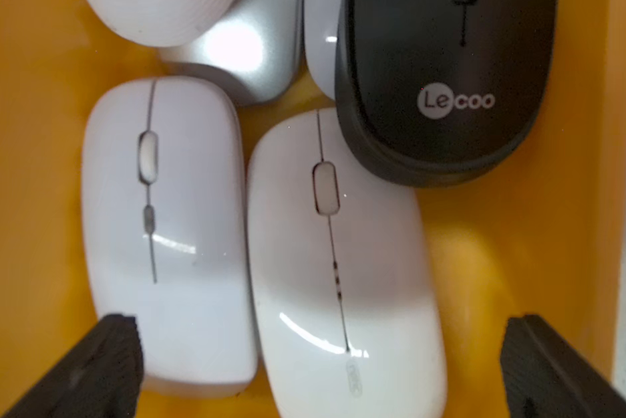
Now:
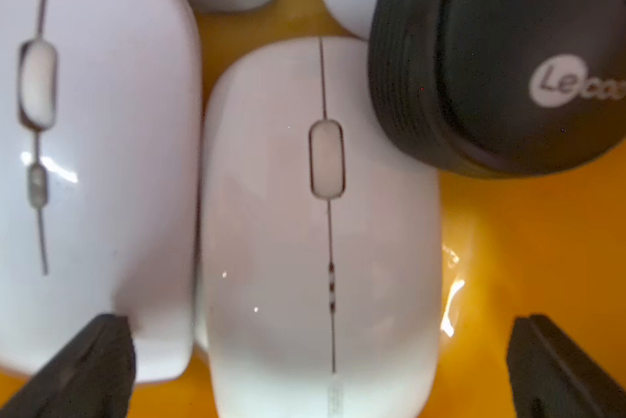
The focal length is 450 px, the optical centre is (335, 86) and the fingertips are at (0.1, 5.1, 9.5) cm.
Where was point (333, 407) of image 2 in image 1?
[353, 383]
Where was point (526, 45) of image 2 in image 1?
[409, 81]
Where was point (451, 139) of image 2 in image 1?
[383, 151]
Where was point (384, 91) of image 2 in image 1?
[346, 130]
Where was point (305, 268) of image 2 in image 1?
[316, 267]
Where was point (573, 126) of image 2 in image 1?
[462, 130]
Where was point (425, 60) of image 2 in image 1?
[351, 101]
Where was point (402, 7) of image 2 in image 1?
[341, 75]
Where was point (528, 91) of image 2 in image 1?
[418, 110]
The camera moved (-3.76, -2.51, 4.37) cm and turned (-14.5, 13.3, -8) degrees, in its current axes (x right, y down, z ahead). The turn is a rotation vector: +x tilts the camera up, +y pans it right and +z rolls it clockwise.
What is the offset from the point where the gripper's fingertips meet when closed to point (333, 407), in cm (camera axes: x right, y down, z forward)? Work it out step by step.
Match in image 1: (353, 383)
Lens distortion: small
With the camera's turn undone = (353, 383) rotated by (14.5, -13.3, 8) degrees = (221, 238)
Disparity in y = 238 - 407 = -169 px
Pixels from centre = 238 - 86 = 152 px
Depth = (focal length * move down - pixels from centre * move ahead) / disparity = (450 * (-2.51) - 152 * 4.37) / (-169) = (-1129.5 - 664.24) / (-169) = -1793.74 / (-169) = 10.6 cm
Right of the camera ≈ 0.0 cm
Down from the camera ≈ 7.1 cm
Offset = (right, down, depth) - fingertips = (0.0, 7.1, 10.6) - (0.1, 5.1, 9.5) = (-0.1, 2.0, 1.1) cm
Between the fingers? no
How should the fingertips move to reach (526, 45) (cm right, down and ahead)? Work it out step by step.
Match in image 1: (409, 81)
Lens distortion: small
With the camera's turn undone = (409, 81) rotated by (14.5, -13.3, 8) degrees = (312, -32)
Disparity in x = 312 - 526 = -214 px
Pixels from centre = 312 - 335 = -23 px
Depth = (focal length * move right - pixels from centre * move ahead) / disparity = (450 * (-3.76) - (-23) * 4.37) / (-214) = (-1692 - (-100.51)) / (-214) = -1591.49 / (-214) = 7.4 cm
Right of the camera = (x - centre x) * depth / focal length = (526 - 335) * 7.4 / 450 = 3.1 cm
Down from the camera = (y - centre y) * depth / focal length = (45 - 86) * 7.4 / 450 = -0.7 cm
Offset = (right, down, depth) - fingertips = (3.1, -0.7, 7.4) - (0.1, 5.1, 9.5) = (3.0, -5.8, -2.1) cm
Between the fingers? no
